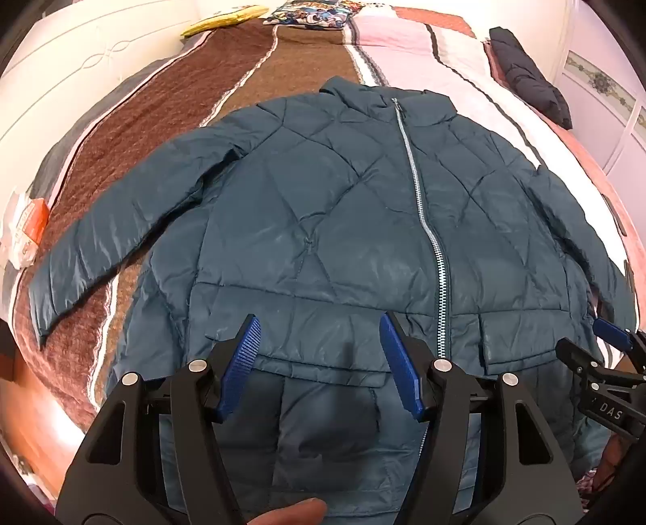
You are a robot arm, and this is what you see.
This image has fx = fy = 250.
Guess how far the surface at (216,195) is from the lens. [centimetres] No need to be exact. Spell it out.

Twenty-two centimetres

Can you tell how far the surface at (374,391) is from the camera (centimetres)? No need to be exact. Spell it out.

Fifteen centimetres

How far is it from the surface at (309,373) over to the surface at (340,67) (centimetres)? No need to be exact. Spell it out.

Sixty-nine centimetres

Depth estimate for the surface at (345,148), please. [centimetres] No need to be exact. Spell it out.

Twenty-seven centimetres

what depth is the surface at (340,67) at
[centimetres] No need to be exact. Spell it out.

Fifty-one centimetres

Give me the range from the camera to the surface at (320,416). [centimetres] No need to be exact. Spell it out.

Fourteen centimetres

Does the surface at (309,373) or the surface at (267,274) sit farther from the camera?

The surface at (267,274)

